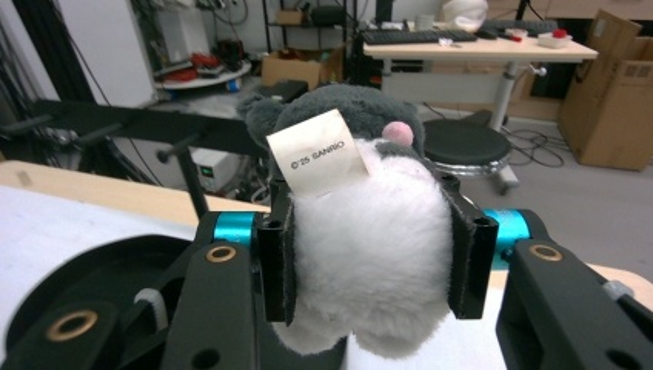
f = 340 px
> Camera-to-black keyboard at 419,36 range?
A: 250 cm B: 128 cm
B
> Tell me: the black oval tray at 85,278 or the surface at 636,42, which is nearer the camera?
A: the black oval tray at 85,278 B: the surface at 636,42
A
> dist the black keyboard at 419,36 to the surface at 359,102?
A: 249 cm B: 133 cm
B
